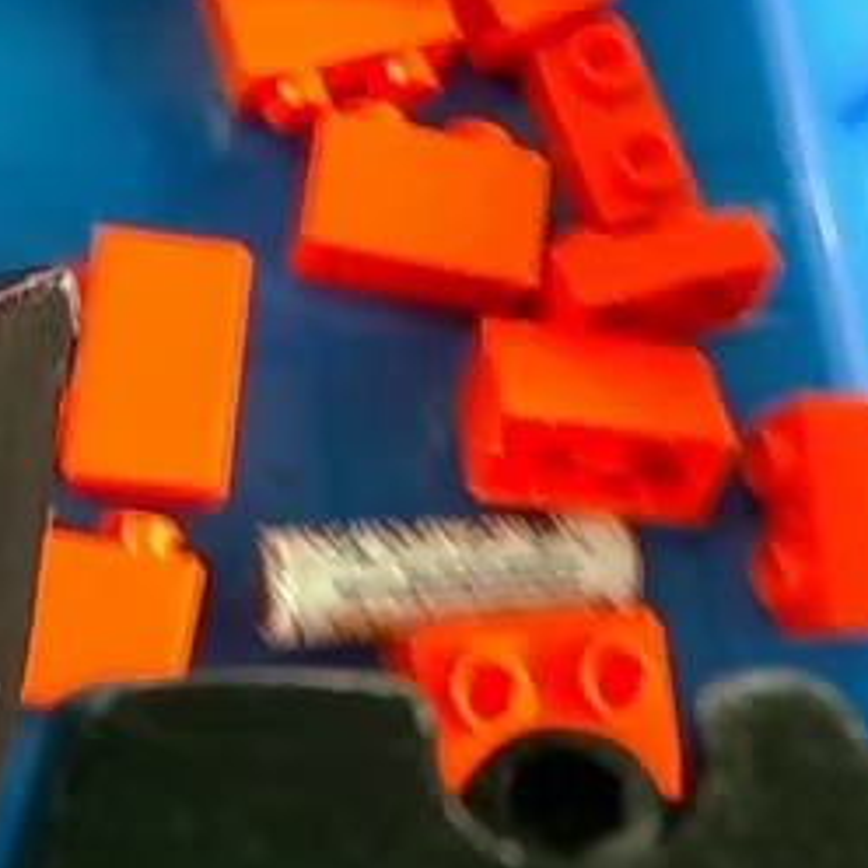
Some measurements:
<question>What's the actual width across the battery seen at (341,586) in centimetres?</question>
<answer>1.2 cm</answer>
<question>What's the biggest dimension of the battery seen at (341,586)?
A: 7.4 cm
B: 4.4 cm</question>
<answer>B</answer>
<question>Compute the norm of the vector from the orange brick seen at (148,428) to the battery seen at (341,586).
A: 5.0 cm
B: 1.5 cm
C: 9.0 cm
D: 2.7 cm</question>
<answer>D</answer>
